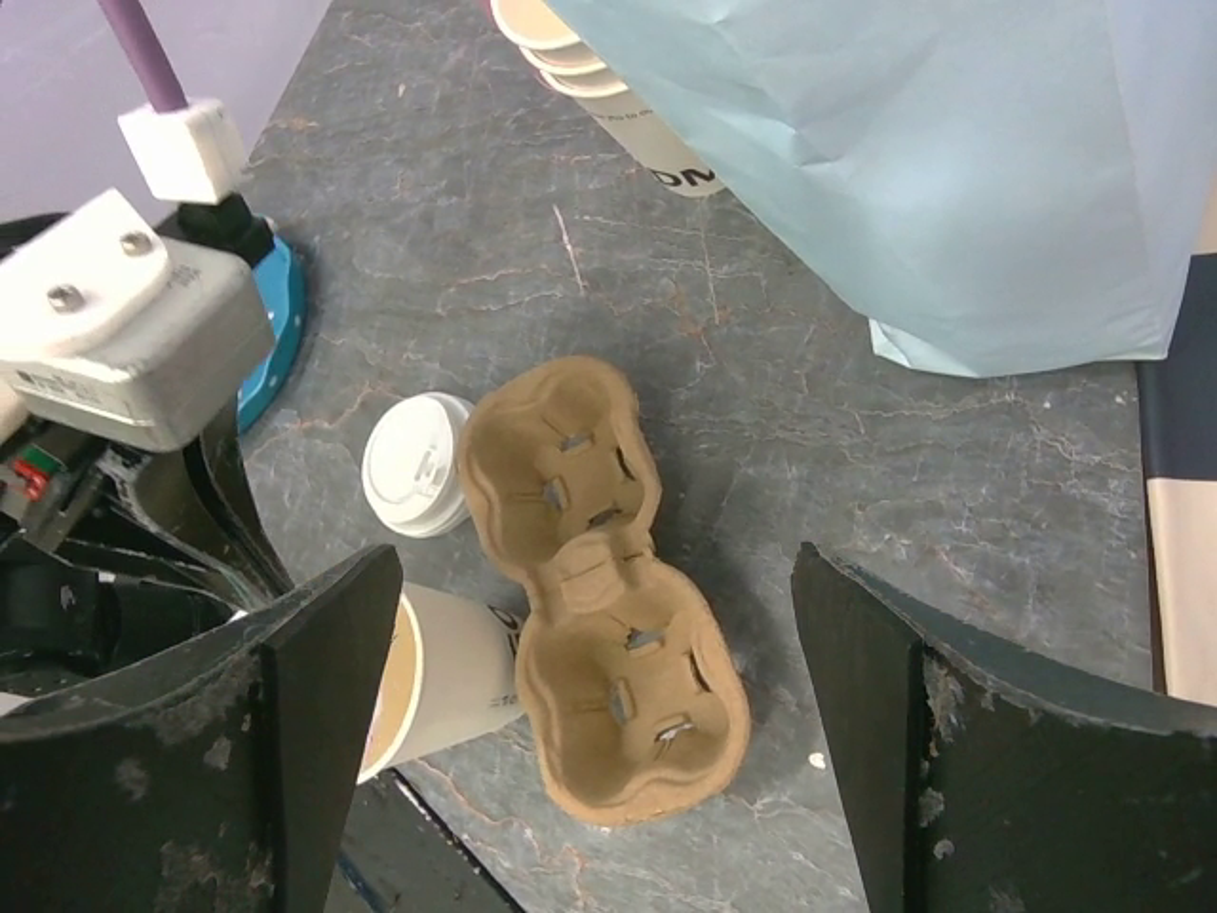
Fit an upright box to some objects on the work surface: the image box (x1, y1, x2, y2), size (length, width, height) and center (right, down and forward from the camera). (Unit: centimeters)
1. brown cardboard cup carrier: [458, 358, 749, 826]; [20.9, 9.9, 4.8]; [0.0, 5.9, 36.0] cm

